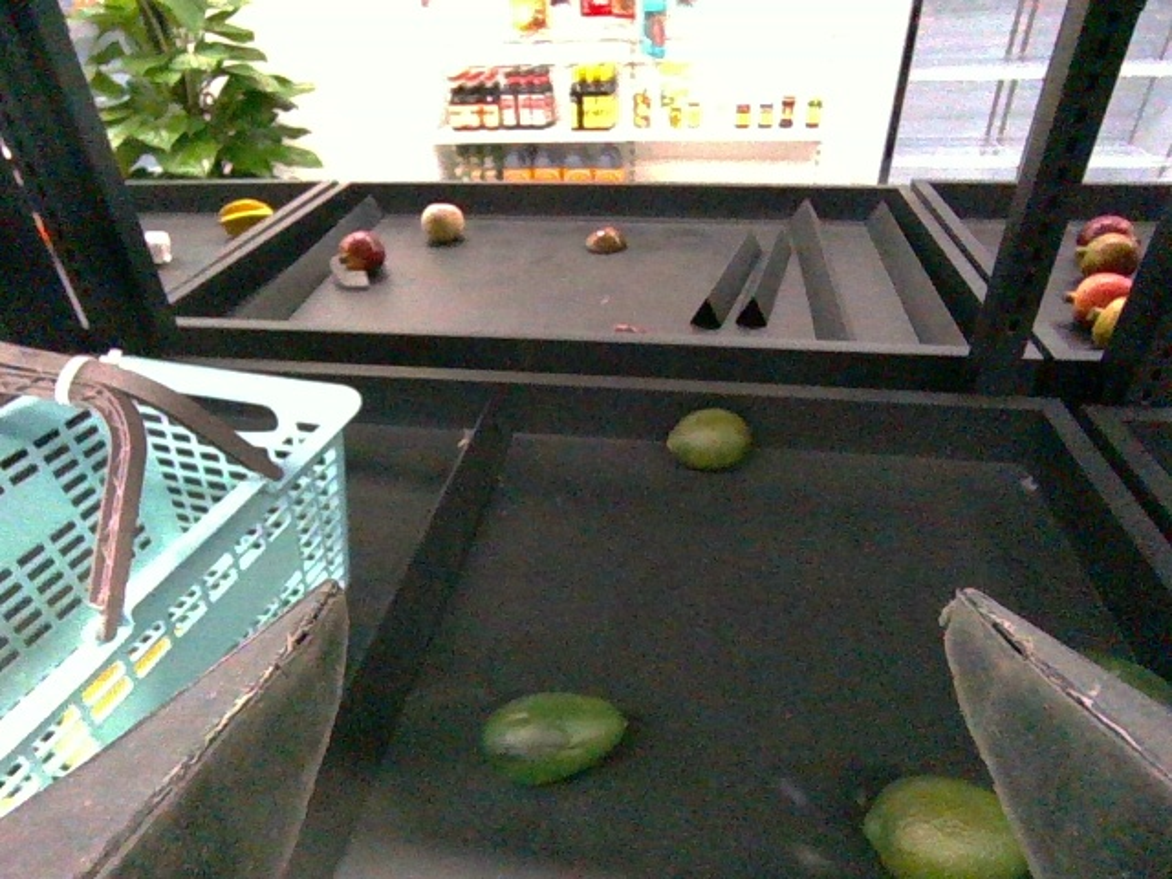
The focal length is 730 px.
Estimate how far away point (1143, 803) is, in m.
0.07
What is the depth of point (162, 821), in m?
0.06
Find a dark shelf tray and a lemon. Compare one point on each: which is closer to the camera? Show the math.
Dark shelf tray: pixel (755, 605), depth ≈ 65.0 cm
Lemon: pixel (709, 438), depth ≈ 79.6 cm
Depths: 65.0 < 79.6
Answer: dark shelf tray
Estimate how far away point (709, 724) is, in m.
0.55
